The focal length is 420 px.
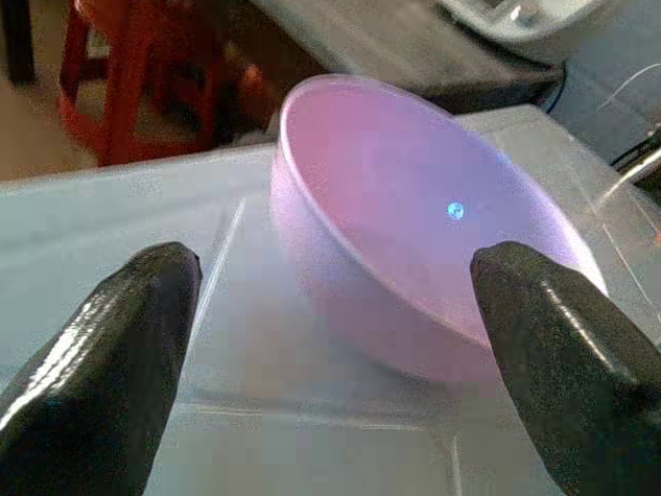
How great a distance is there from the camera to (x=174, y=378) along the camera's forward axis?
78mm

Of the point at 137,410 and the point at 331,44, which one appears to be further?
the point at 331,44

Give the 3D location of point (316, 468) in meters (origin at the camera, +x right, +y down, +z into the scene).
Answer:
(-0.004, 0.066, 0.128)

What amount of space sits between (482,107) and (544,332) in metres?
0.452

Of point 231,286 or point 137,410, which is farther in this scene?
point 231,286

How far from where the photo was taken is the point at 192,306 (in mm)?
88

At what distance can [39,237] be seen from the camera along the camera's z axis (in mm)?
135

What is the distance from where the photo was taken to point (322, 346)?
156mm

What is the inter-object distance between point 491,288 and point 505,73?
0.513 meters

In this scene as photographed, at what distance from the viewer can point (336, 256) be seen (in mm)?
116

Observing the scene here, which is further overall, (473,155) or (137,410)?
(473,155)

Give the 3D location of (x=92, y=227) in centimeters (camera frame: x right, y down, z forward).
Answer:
(-8.3, -0.7, 14.6)

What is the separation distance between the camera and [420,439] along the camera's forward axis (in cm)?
15.0

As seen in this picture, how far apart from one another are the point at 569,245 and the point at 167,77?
96.1 cm

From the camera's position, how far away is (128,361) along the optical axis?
0.064m

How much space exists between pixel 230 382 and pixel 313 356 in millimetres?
32

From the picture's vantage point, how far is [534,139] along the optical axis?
439mm
